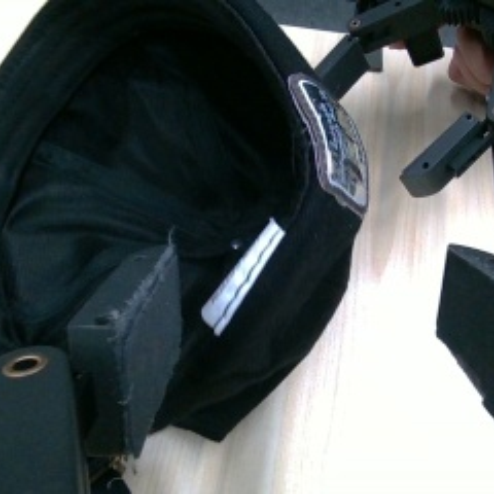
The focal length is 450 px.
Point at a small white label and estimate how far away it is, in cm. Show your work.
Position in the image: (243, 276)
Opposite edges: (209, 325), (275, 223)
Size in pixels = sqrt((275 - 209)^2 + (325 - 223)^2) = 121 px
Physical size ≈ 3.4 cm
Depth = focal length * physical size / size in pixels = 450 * 3.4 / 121 = 12.6 cm
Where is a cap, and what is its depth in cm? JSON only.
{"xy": [132, 196], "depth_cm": 23.9}
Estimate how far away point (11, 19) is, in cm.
33.3
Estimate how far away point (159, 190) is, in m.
0.240
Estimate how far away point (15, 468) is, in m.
0.047
